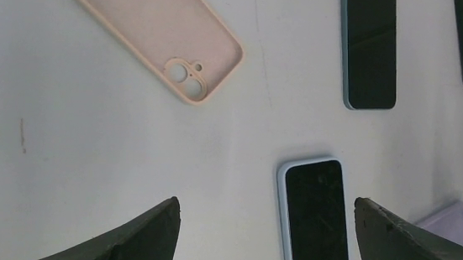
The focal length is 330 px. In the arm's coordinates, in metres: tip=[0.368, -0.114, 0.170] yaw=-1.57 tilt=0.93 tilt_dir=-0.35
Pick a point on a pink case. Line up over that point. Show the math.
Pink case: pixel (146, 4)
Where the gripper would land: (192, 182)
Error right in the picture ≈ -0.039 m
Error up in the picture ≈ 0.147 m
Picture right, in the arm's axes = (cos(yaw), sin(yaw)) = (cos(-1.57), sin(-1.57)) = (0.001, -1.000)
Picture up, in the arm's axes = (-sin(yaw), cos(yaw)) = (1.000, 0.001)
Move = error right × picture right + error up × picture up = -0.039 × (0.001, -1.000) + 0.147 × (1.000, 0.001) = (0.147, 0.039) m
Target = tip + move = (0.368, -0.114) + (0.147, 0.039) = (0.515, -0.075) m
Length of the move = √(0.147² + 0.039²) = 0.152 m
Lined up before moving (within 0.02 m)? 0.152 ≥ 0.02, so no
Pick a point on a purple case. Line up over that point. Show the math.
Purple case: pixel (453, 224)
Where the gripper would land: (192, 182)
Error right in the picture ≈ 0.358 m
Error up in the picture ≈ -0.071 m
Picture right, in the arm's axes = (cos(yaw), sin(yaw)) = (cos(-1.57), sin(-1.57)) = (0.001, -1.000)
Picture up, in the arm's axes = (-sin(yaw), cos(yaw)) = (1.000, 0.001)
Move = error right × picture right + error up × picture up = 0.358 × (0.001, -1.000) + (-0.071) × (1.000, 0.001) = (-0.071, -0.358) m
Target = tip + move = (0.368, -0.114) + (-0.071, -0.358) = (0.297, -0.472) m
Length of the move = √((-0.071)² + (-0.358)²) = 0.365 m
Lined up before moving (within 0.02 m)? 0.365 ≥ 0.02, so no
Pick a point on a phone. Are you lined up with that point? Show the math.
Phone: pixel (311, 184)
Where the gripper would land: (192, 182)
Error right in the picture ≈ 0.118 m
Error up in the picture ≈ -0.006 m
Picture right, in the arm's axes = (cos(yaw), sin(yaw)) = (cos(-1.57), sin(-1.57)) = (0.001, -1.000)
Picture up, in the arm's axes = (-sin(yaw), cos(yaw)) = (1.000, 0.001)
Move = error right × picture right + error up × picture up = 0.118 × (0.001, -1.000) + (-0.006) × (1.000, 0.001) = (-0.006, -0.118) m
Target = tip + move = (0.368, -0.114) + (-0.006, -0.118) = (0.362, -0.232) m
Length of the move = √((-0.006)² + (-0.118)²) = 0.118 m
Lined up (within 0.02 m)? 0.118 ≥ 0.02, so no
